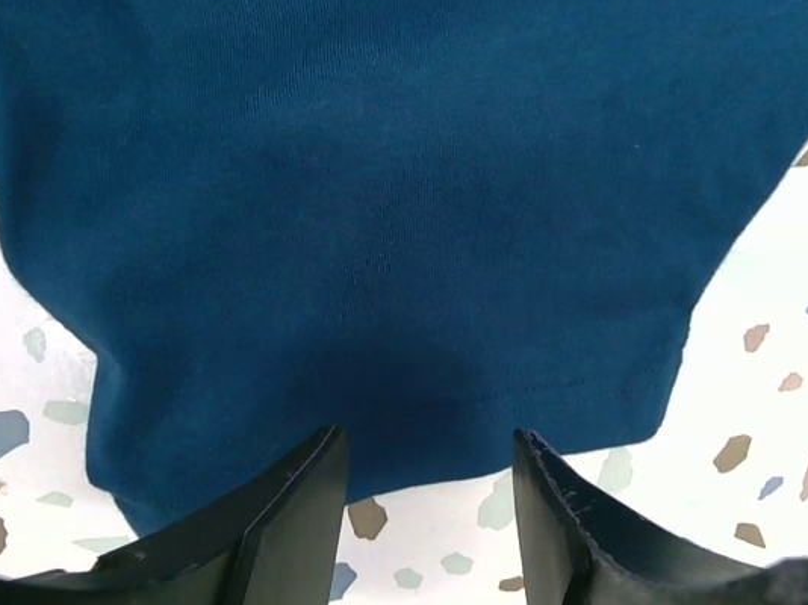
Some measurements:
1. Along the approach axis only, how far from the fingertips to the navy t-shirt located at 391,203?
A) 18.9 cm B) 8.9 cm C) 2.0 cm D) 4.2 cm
D
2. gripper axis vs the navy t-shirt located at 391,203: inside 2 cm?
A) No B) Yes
A
